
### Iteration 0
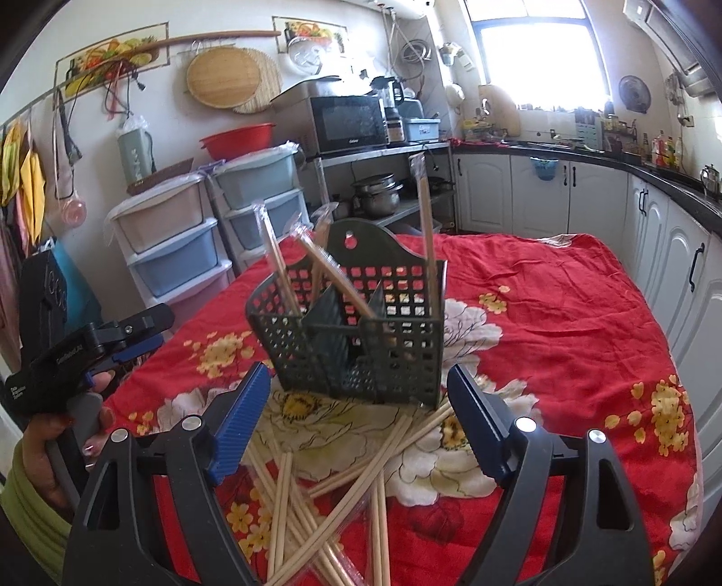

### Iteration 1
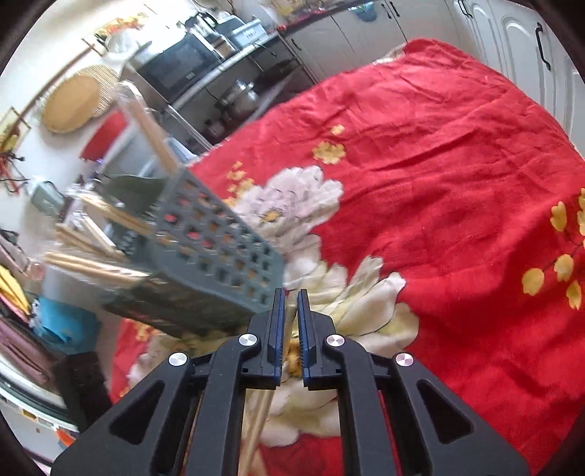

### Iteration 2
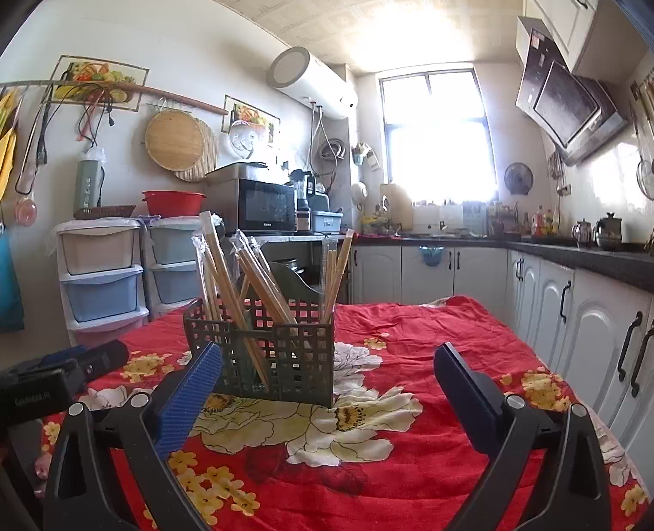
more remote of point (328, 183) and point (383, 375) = point (328, 183)
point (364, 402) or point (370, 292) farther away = point (370, 292)
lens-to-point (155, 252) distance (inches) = 33.5
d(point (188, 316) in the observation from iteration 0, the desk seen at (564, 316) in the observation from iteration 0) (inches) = 39.1
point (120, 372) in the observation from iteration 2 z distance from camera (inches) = 11.5
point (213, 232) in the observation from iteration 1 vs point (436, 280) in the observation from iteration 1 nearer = point (436, 280) in the observation from iteration 1
